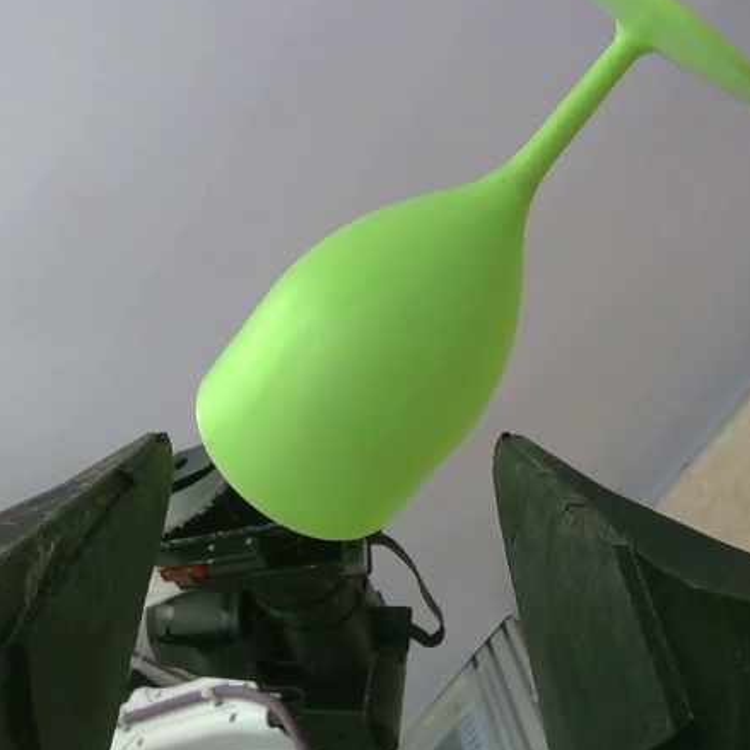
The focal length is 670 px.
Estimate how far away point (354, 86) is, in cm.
64.6
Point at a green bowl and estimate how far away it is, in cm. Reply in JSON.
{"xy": [369, 371], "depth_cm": 17.9}
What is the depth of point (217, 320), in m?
0.711
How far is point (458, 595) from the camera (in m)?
0.826
